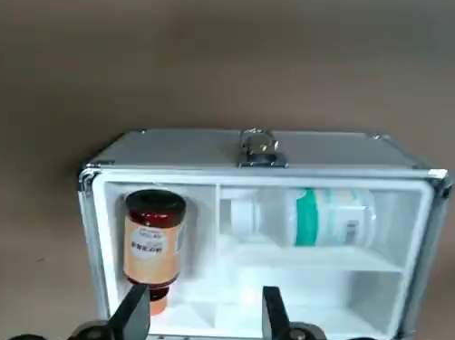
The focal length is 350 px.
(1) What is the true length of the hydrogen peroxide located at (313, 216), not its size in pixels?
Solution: Approximately 9.8 cm.
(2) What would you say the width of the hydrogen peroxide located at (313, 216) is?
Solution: That'd be about 4.0 cm.
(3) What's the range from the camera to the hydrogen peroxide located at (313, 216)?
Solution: Looks like 23.5 cm.
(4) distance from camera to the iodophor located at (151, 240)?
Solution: It's 24.4 cm away.
